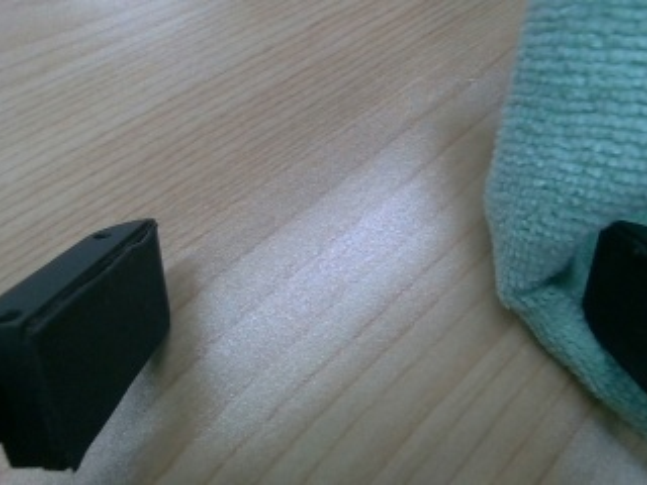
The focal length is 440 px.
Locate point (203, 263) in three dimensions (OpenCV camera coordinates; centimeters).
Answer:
(-2.7, 0.5, 10.2)

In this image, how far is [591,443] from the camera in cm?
8.6

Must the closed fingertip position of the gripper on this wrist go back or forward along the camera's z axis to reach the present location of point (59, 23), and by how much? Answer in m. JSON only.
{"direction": "forward", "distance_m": 0.018}

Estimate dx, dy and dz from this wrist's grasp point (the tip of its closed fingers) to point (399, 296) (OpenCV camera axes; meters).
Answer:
(0.001, 0.006, -0.013)

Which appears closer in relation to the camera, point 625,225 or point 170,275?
point 625,225

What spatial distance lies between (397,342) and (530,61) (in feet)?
0.199

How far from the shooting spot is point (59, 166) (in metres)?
0.112

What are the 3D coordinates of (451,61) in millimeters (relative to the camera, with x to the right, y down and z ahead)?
(37, -52, 124)

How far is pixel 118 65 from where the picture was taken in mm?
124

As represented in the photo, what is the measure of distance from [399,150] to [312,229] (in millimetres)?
31

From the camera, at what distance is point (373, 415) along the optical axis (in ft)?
0.293

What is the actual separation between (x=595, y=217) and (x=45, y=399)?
0.087m

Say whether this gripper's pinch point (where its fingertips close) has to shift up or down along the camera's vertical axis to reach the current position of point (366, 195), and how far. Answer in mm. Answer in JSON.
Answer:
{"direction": "up", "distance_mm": 18}

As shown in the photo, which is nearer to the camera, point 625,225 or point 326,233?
point 625,225

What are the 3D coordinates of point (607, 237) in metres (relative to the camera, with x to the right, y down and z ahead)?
(0.052, -0.001, 0.077)

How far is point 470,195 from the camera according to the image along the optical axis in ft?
0.353

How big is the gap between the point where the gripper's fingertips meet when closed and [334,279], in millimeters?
18

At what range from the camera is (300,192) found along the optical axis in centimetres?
10.9

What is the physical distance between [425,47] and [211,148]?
0.068m

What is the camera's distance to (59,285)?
6.3 cm

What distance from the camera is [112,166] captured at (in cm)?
11.2

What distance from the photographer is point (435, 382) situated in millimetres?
91

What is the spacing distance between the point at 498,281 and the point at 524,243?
19 mm

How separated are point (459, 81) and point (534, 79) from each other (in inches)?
1.98

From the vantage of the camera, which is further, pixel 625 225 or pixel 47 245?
pixel 47 245
